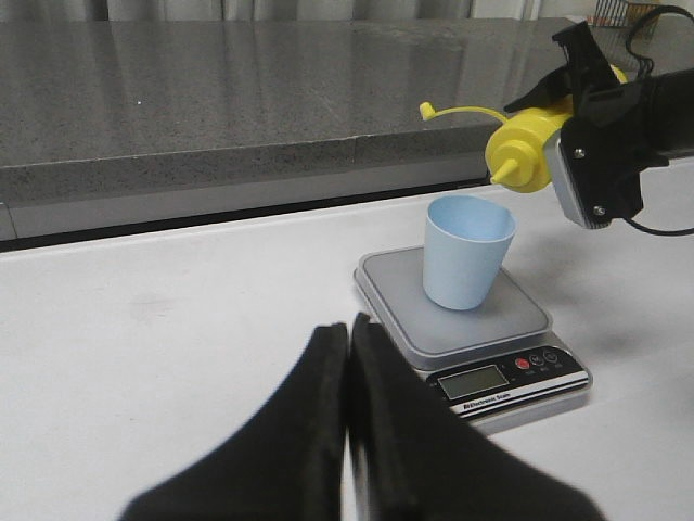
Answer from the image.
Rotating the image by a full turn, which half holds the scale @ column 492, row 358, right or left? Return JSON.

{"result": "right"}

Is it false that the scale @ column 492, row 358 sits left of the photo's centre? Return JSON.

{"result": "yes"}

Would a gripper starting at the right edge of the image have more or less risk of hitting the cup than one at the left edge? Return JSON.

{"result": "more"}

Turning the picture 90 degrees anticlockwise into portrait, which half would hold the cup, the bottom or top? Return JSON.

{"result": "top"}

